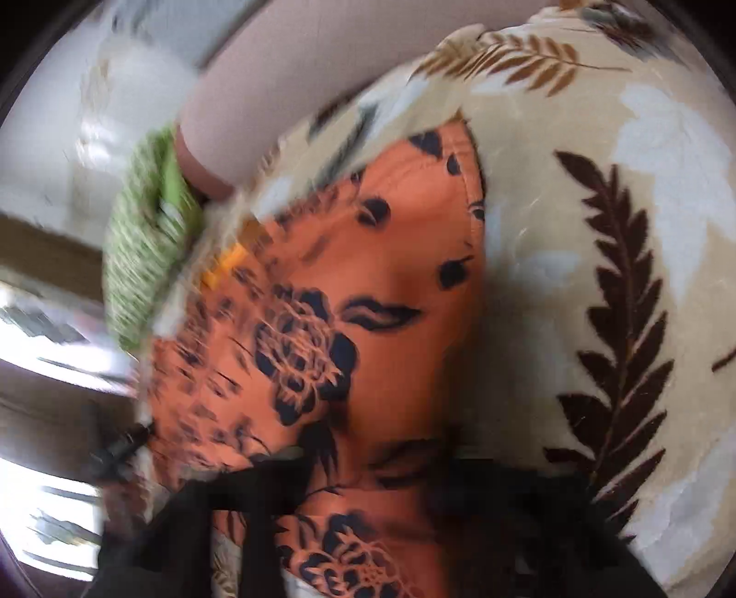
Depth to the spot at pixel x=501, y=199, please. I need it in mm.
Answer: Its depth is about 123 mm.
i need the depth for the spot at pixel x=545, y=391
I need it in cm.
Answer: 9 cm, roughly.
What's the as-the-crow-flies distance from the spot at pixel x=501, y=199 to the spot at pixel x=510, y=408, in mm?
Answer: Somewhere around 100 mm.
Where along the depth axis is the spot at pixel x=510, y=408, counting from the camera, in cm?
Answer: About 10 cm.
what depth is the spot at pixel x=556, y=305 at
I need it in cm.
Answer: The spot at pixel x=556, y=305 sits about 10 cm away.
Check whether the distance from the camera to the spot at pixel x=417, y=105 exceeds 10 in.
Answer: no
